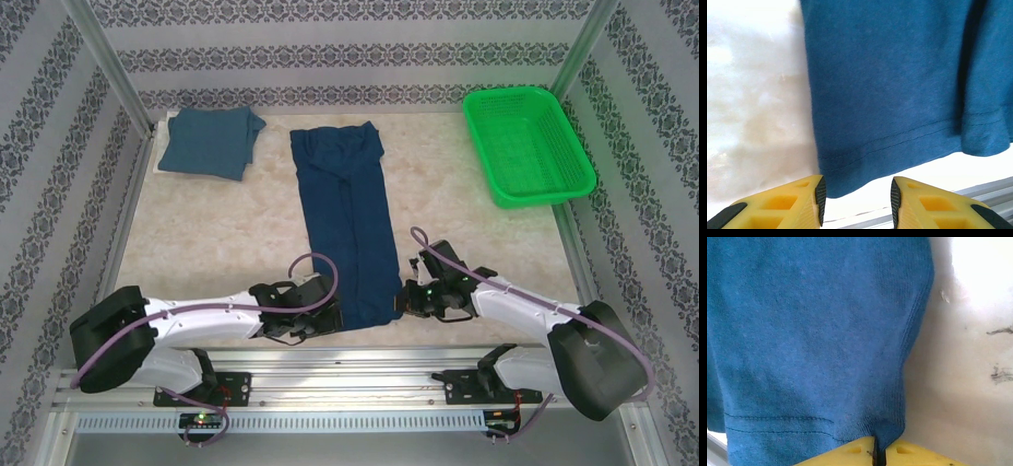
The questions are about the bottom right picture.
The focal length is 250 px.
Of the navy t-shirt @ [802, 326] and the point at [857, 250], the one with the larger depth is the navy t-shirt @ [802, 326].
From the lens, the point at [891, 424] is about 9cm away.
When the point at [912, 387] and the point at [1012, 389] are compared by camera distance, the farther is the point at [912, 387].
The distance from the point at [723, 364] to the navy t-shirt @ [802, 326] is 5cm.
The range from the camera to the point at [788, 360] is 12cm.
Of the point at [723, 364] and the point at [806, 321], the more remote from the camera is the point at [723, 364].
